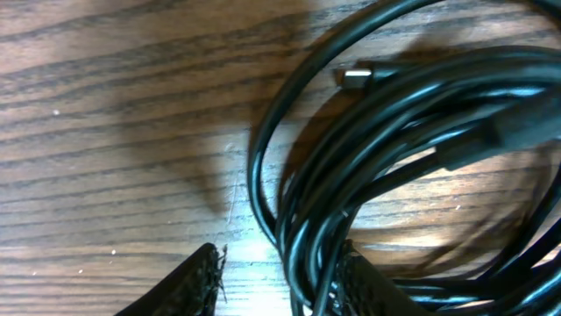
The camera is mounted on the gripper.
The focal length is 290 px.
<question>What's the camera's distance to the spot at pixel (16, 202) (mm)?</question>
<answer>101 mm</answer>
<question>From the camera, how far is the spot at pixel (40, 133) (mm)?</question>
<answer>89 mm</answer>
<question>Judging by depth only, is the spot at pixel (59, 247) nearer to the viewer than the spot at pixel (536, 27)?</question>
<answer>No</answer>
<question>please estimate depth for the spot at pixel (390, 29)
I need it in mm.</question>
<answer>77 mm</answer>
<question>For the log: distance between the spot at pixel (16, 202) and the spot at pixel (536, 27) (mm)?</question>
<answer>174 mm</answer>
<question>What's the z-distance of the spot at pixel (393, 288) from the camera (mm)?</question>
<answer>66 mm</answer>
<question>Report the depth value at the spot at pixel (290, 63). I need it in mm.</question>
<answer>81 mm</answer>
